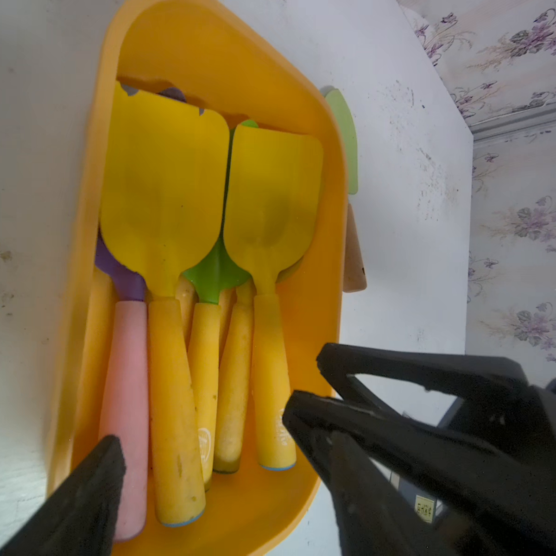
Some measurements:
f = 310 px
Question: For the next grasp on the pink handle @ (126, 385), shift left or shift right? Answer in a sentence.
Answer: The side of the gripper that the pink handle is on is the left.

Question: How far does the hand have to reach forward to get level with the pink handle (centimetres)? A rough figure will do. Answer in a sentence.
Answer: The axial distance from the jaws to the pink handle is 5 centimeters.

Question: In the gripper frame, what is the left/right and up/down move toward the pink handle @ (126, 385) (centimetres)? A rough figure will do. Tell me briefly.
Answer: Shift 5 centimeters left and 3 centimeters down.

